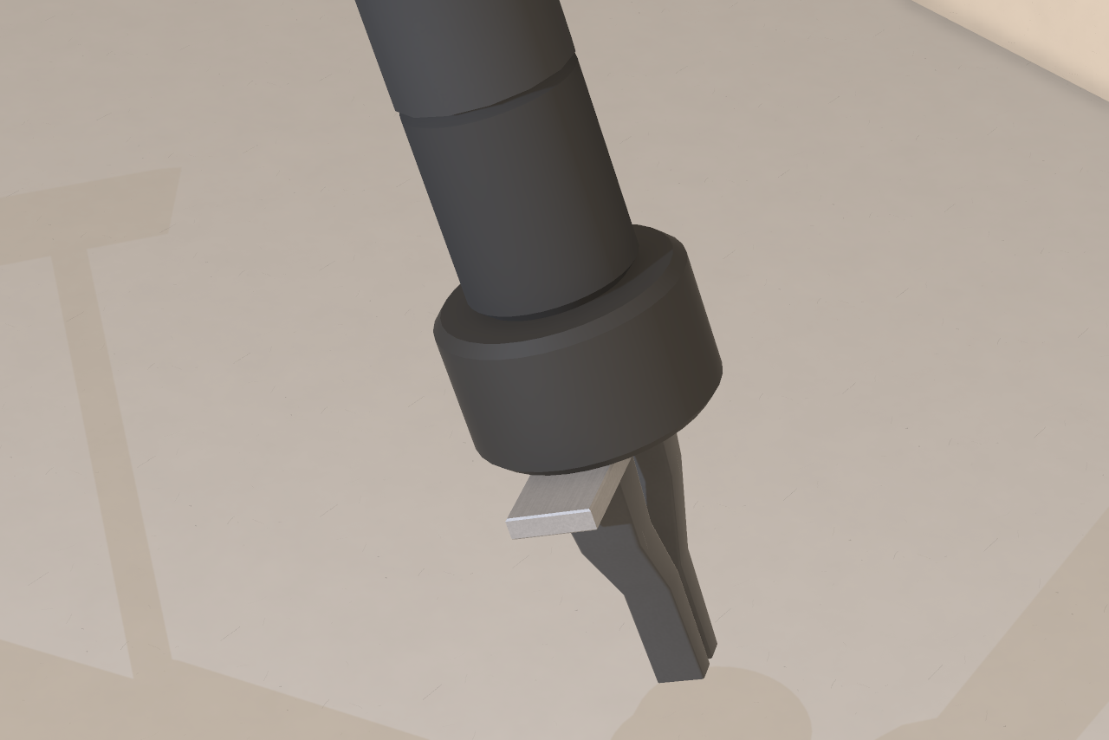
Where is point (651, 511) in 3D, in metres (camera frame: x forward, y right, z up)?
(0.669, 0.025, -0.037)

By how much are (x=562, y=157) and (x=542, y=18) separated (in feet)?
0.11

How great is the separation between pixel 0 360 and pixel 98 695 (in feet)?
2.12

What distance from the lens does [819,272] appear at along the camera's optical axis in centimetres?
333.2

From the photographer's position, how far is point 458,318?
24.88 inches

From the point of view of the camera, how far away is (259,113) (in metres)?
3.67

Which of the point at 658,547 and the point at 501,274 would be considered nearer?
the point at 501,274

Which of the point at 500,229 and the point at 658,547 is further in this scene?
the point at 658,547

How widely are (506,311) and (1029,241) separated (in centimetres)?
286.6

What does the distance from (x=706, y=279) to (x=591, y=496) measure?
2714mm

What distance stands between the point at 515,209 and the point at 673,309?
0.05 metres

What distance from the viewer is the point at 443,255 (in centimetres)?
335.3

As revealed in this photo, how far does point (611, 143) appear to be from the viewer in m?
3.61

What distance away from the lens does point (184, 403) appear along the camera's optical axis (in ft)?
10.05

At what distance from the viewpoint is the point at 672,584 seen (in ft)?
2.17

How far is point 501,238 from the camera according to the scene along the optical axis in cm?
60.5

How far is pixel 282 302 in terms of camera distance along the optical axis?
10.668ft

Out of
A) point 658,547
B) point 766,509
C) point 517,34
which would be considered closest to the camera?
point 517,34

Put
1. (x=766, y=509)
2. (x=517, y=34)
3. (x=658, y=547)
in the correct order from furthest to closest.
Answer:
(x=766, y=509) → (x=658, y=547) → (x=517, y=34)

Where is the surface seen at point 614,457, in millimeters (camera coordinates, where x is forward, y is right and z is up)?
(618, 14, -21)

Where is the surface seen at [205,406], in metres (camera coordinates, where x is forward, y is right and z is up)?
(3.059, -0.415, -0.044)

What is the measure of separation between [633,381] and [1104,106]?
3.23 meters

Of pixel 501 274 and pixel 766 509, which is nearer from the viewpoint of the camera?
pixel 501 274
